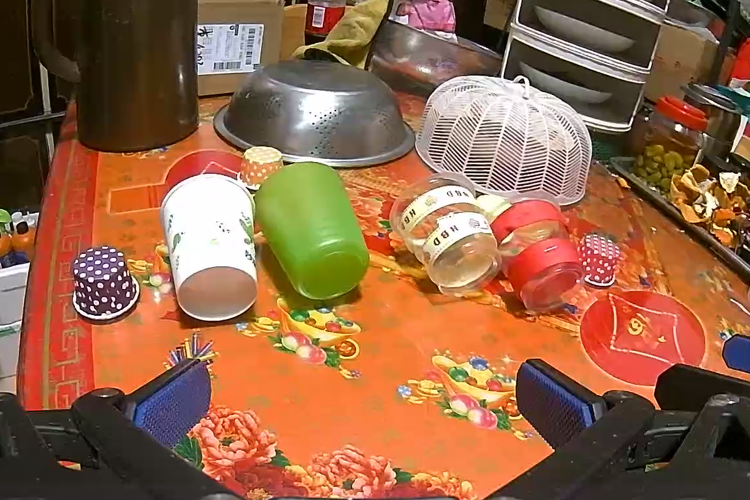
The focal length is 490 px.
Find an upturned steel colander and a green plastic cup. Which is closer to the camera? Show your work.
Upturned steel colander: pixel (317, 114), depth ≈ 51.0 cm
Green plastic cup: pixel (312, 229), depth ≈ 31.4 cm
Comparison: 31.4 < 51.0
Answer: green plastic cup
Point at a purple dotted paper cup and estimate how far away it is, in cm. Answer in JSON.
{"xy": [103, 283], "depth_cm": 27.9}
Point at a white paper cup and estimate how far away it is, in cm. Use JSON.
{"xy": [209, 247], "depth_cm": 28.1}
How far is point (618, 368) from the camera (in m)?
0.33
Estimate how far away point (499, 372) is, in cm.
31.1
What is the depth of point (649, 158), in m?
0.59
